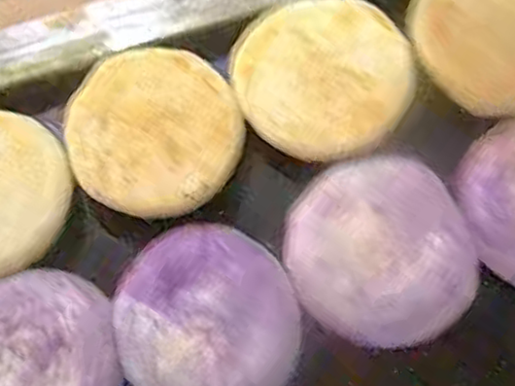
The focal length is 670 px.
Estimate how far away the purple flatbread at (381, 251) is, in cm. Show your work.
Edges: (282, 251), (476, 251)
Physical span ≈ 11.0 cm
Apparent span = 476 - 282 = 194 px
Depth = focal length * physical span / apparent span = 670 * 11.0 / 194 = 38.0 cm
